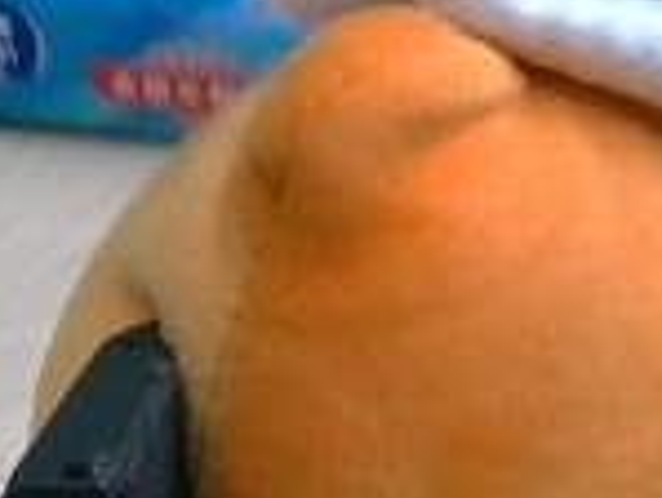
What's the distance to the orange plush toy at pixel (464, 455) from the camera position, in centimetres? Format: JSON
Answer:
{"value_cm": 7.3}
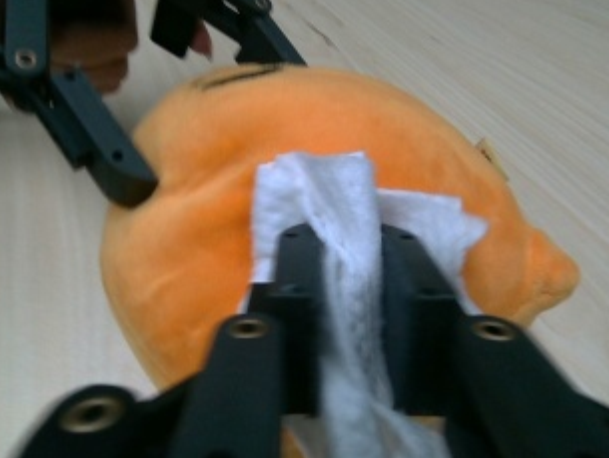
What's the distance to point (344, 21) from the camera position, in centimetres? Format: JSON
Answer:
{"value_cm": 37.3}
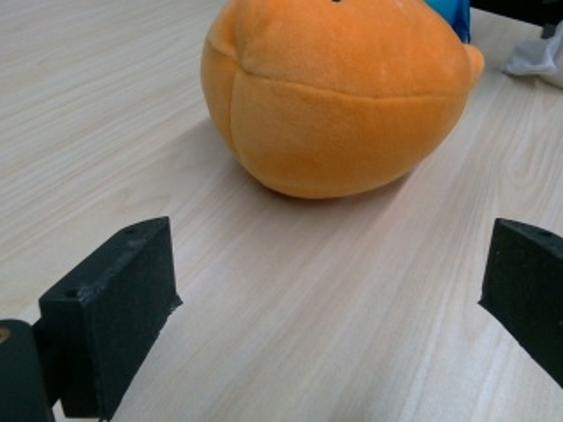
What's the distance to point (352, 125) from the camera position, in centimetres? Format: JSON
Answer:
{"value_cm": 15.4}
